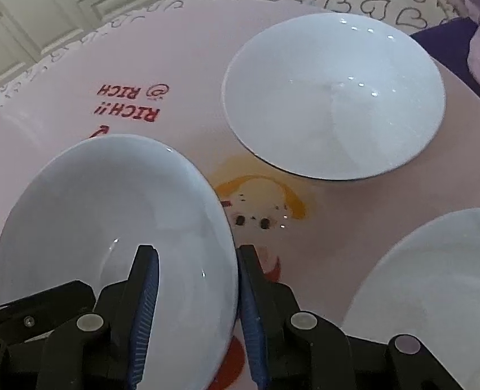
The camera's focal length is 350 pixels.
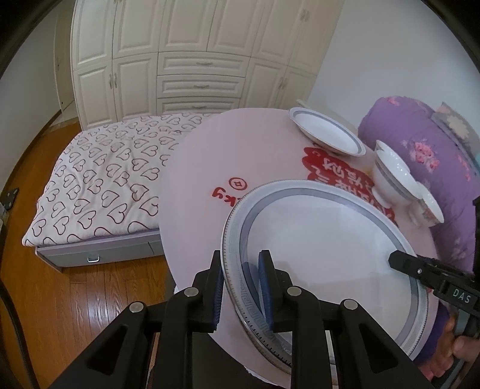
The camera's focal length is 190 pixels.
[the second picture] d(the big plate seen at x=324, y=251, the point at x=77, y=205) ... 88.8cm
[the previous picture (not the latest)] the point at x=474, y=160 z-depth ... 18.2cm
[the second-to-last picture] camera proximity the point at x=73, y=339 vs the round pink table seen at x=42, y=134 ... the point at x=73, y=339
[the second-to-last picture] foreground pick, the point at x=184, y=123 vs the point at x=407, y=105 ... the point at x=407, y=105
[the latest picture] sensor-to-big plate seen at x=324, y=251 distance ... 16.4cm
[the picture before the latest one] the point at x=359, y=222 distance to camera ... 18.8cm
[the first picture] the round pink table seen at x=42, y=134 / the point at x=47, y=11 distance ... 158.9cm
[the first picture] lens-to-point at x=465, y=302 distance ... 14.9cm
